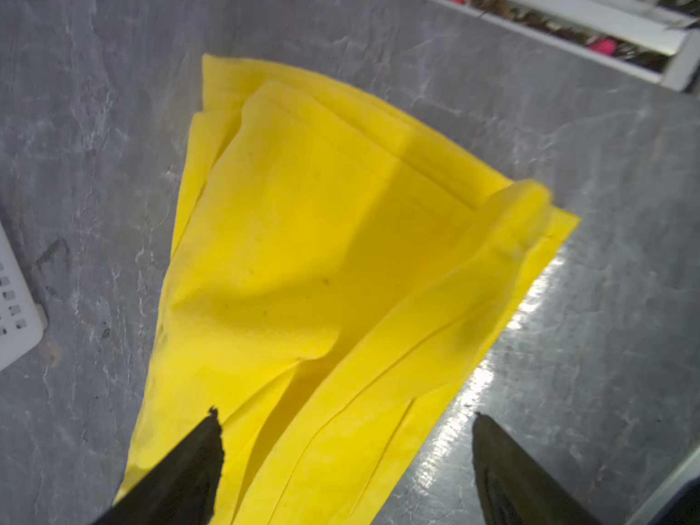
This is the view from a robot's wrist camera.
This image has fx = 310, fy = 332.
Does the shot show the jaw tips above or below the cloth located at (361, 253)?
In the shot, the jaw tips are below the cloth located at (361, 253).
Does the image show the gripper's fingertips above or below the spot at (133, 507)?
The gripper's fingertips appear above the spot at (133, 507) in the image.
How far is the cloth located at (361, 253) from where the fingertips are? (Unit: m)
I'd put it at 0.097 m.
